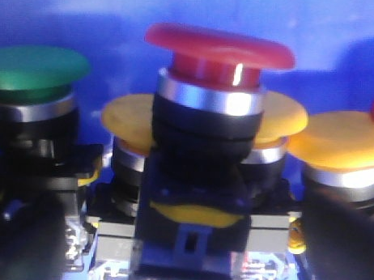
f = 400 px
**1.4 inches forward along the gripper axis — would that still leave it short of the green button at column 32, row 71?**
nope

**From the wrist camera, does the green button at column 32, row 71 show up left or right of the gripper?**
left

